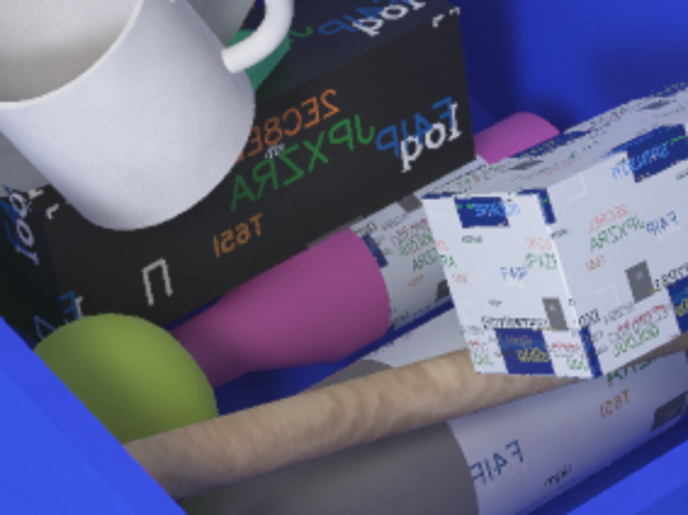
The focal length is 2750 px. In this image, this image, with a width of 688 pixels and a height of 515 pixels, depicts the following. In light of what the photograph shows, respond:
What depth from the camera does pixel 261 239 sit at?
1141mm

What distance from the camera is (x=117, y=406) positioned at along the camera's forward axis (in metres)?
1.00

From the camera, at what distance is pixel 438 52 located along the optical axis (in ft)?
3.83

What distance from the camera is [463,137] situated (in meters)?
1.19

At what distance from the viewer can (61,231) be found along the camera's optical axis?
107.4cm

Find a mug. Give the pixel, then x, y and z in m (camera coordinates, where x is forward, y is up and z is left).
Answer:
[139, 93], at (0.986, 0.059, 0.073)

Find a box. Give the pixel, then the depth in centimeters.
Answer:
(292, 183), 114.1 centimeters

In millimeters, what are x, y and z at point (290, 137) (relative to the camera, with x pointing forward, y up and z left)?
(1131, 49, 22)

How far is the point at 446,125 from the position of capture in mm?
1184

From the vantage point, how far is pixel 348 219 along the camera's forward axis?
116.8 centimetres

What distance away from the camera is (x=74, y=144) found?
3.259 ft
